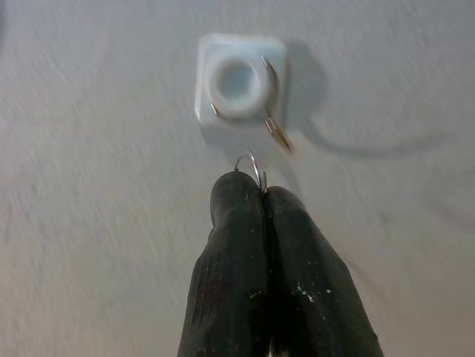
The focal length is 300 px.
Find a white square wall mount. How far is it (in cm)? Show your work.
Pixel: (240, 100)
Opposite edges: (197, 80), (286, 84)
Size in the image = sqrt((286 - 197)**2 + (84 - 80)**2) = 89 px
Actual size ~ 4.4 cm
Depth = focal length * actual size / size in the image = 300 * 4.4 / 89 = 14.8 cm
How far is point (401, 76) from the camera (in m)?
0.14
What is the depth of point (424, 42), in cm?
13.1
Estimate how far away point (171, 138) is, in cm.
16.3
